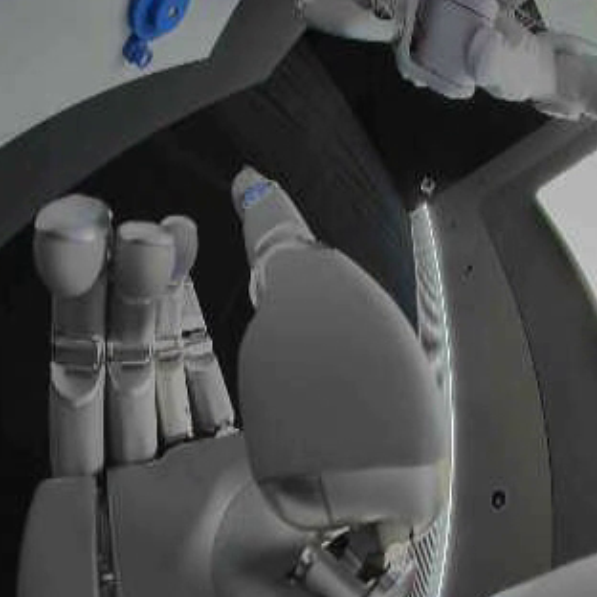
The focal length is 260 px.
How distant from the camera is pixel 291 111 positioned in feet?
4.53

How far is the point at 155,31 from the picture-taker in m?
0.14

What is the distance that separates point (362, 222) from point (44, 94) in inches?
69.11

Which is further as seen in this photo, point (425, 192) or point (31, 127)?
point (425, 192)

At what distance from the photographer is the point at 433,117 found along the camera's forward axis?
223.7 cm

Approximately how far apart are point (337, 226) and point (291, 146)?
1.411ft

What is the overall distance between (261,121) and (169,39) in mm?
1056

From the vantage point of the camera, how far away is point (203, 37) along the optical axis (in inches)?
9.17

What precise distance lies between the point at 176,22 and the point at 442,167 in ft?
9.95

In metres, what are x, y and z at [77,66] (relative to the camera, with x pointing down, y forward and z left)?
(-0.138, 0.109, 0.151)

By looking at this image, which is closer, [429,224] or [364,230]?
[364,230]

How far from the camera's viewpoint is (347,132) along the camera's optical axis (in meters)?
1.99

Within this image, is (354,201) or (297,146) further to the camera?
(354,201)

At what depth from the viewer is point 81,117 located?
0.16 m

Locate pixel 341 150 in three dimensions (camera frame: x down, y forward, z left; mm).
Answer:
(-852, 1780, -342)

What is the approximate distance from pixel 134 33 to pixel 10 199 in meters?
0.17

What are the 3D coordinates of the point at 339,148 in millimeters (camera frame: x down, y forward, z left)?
(-857, 1765, -326)

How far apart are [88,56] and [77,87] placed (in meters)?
0.02

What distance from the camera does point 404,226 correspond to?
8.376 ft

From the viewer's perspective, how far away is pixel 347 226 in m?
1.52

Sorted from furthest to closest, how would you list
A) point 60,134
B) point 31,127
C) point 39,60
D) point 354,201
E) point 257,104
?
1. point 354,201
2. point 257,104
3. point 60,134
4. point 31,127
5. point 39,60

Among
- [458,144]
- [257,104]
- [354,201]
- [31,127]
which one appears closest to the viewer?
[31,127]

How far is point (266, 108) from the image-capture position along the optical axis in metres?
1.20
